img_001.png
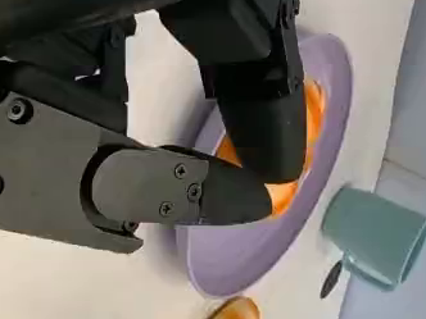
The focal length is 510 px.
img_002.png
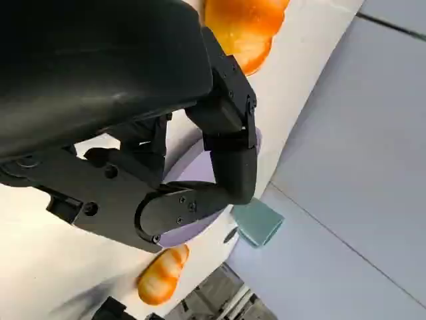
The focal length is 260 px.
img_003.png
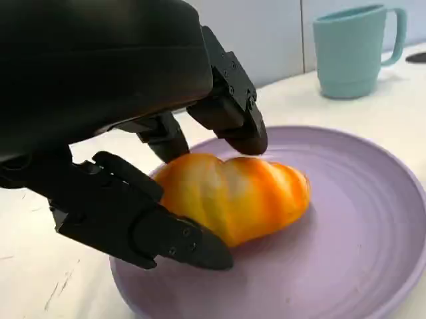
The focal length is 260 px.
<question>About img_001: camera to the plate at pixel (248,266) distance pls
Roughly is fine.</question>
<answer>413 mm.</answer>
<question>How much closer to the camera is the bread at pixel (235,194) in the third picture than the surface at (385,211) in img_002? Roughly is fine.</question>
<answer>368 mm.</answer>
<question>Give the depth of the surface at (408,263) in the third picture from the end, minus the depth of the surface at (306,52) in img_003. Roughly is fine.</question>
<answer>129 mm.</answer>
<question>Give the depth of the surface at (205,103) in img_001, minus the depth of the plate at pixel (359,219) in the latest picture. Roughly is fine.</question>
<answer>138 mm.</answer>
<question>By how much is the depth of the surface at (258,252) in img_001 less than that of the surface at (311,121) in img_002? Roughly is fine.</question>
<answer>149 mm.</answer>
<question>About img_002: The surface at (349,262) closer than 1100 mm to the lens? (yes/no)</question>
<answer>Yes.</answer>
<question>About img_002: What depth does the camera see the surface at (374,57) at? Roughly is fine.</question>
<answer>461 mm.</answer>
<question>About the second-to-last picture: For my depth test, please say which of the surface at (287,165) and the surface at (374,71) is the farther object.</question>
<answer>The surface at (287,165).</answer>
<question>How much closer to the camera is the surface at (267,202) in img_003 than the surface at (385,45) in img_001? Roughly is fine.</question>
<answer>378 mm.</answer>
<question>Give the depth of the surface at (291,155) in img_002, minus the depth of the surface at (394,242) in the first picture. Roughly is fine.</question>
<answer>94 mm.</answer>
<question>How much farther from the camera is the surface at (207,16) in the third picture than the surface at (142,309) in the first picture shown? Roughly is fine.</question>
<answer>54 mm.</answer>
